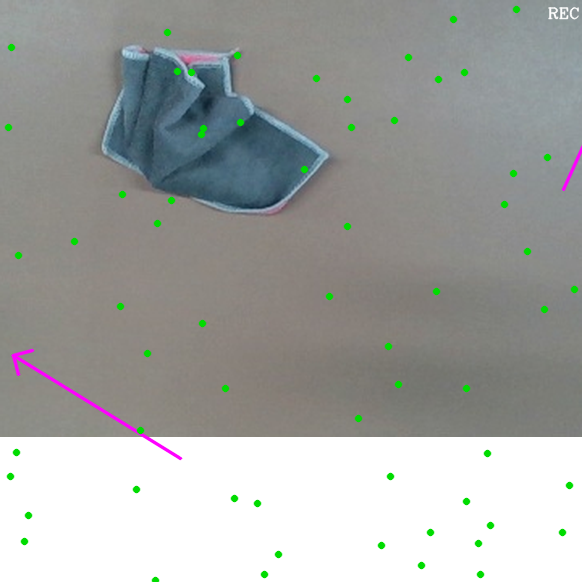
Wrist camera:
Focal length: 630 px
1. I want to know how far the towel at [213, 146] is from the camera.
About 21.6in from the camera.
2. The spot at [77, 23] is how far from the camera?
Looks like 21.0in.
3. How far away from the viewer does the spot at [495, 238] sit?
About 24.0in from the camera.
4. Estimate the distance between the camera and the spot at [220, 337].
Depth: 23.5in.
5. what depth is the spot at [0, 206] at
That's 21.7in.
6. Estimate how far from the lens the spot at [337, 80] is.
Approximately 22.4in.
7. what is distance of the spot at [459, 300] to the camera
Somewhere near 24.3in.
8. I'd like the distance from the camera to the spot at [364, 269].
Estimated at 23.6in.
